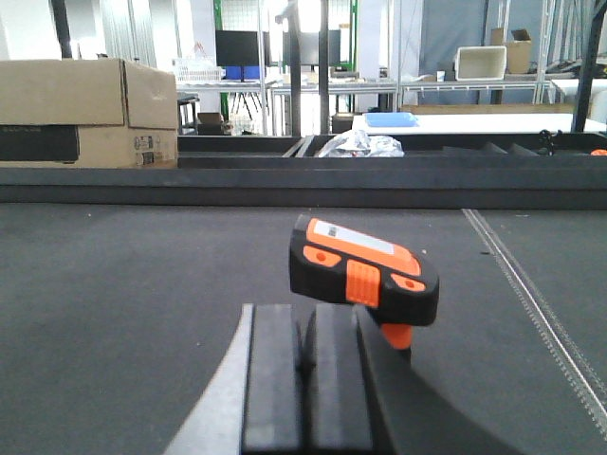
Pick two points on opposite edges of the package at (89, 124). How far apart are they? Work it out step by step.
True size ≈ 21.7 cm
Edges: (89, 61), (89, 167)
Apparent size = 167 − 61 = 106 px
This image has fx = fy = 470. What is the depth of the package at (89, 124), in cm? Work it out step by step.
Distance = focal length × true size ÷ apparent size = 470 × 21.7 ÷ 106 = 96.2 cm
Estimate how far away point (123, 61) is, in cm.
95.2
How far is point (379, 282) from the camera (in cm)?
28.9
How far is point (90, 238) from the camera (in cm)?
82.4
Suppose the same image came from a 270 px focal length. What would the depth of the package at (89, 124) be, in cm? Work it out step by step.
Distance = focal length × true size ÷ apparent size = 270 × 21.7 ÷ 106 = 55.3 cm
